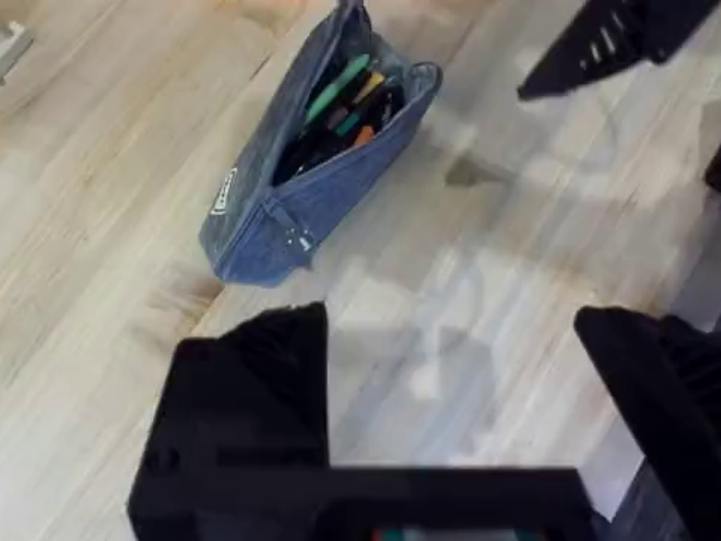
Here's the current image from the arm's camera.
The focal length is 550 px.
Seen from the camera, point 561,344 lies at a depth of 46.4 centimeters.
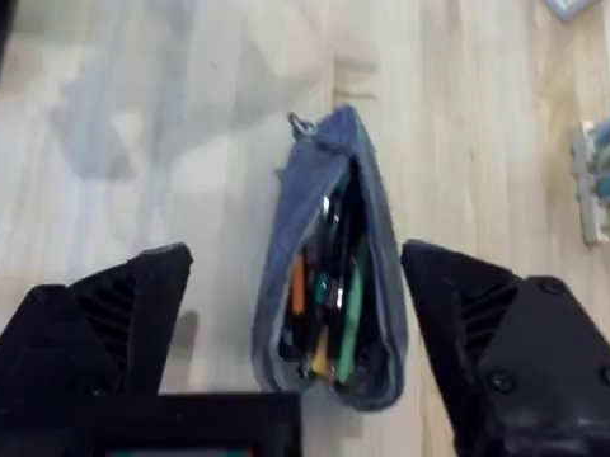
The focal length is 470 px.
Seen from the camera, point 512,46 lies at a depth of 50.4 centimeters.
